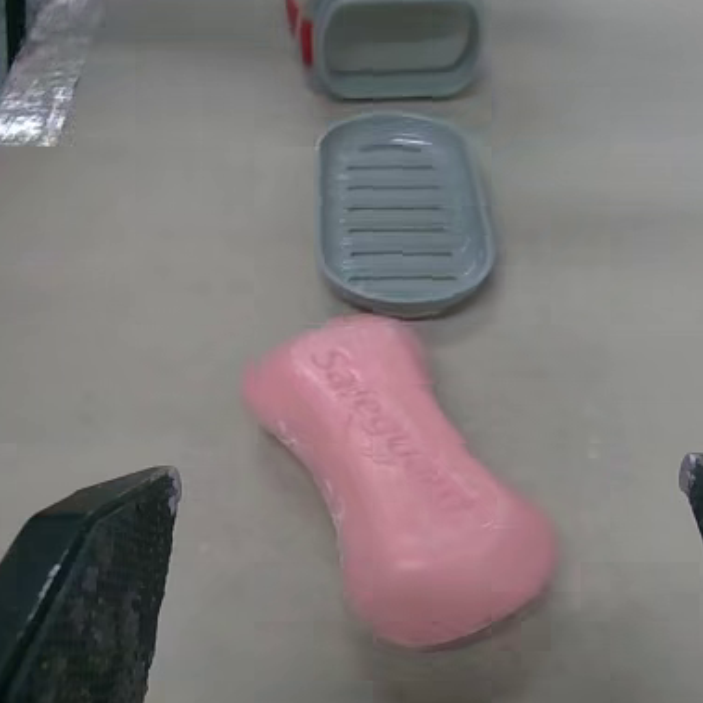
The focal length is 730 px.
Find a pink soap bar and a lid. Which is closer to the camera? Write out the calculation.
Pink soap bar: at (444, 551), depth ≈ 14.9 cm
Lid: at (407, 247), depth ≈ 23.9 cm
Compare the depths: 14.9 < 23.9
Closer to the camera: pink soap bar
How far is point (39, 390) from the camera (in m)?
0.200
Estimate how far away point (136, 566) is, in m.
0.084
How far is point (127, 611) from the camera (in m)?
0.080
